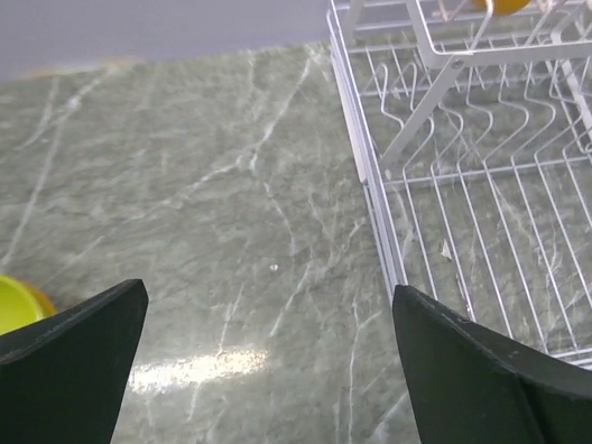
The point at x=265, y=297: more than 7 inches from the lens or not?
1. Yes
2. No
1.
The point at x=126, y=293: more than 2.9 inches from the lens or not?
1. Yes
2. No
1.
The point at x=345, y=223: more than 40 inches from the lens or not?
1. No
2. Yes
1.
The point at x=366, y=341: more than 10 inches from the lens or not?
1. No
2. Yes
2.
The point at x=110, y=361: more than 10 inches from the lens or not?
1. Yes
2. No
2.
The point at x=145, y=9: more than 40 inches from the lens or not?
1. No
2. Yes
1.
